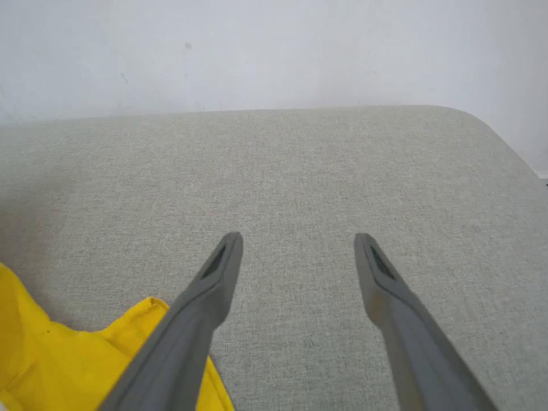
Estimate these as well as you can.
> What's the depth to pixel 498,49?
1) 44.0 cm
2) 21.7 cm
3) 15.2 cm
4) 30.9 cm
1)
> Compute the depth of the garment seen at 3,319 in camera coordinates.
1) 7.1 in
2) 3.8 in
1)
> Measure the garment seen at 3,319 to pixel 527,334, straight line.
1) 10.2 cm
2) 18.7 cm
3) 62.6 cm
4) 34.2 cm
4)
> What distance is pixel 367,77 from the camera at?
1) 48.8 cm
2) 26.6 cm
1)
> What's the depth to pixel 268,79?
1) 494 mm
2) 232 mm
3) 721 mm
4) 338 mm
1)
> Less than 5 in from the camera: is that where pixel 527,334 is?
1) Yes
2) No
2)
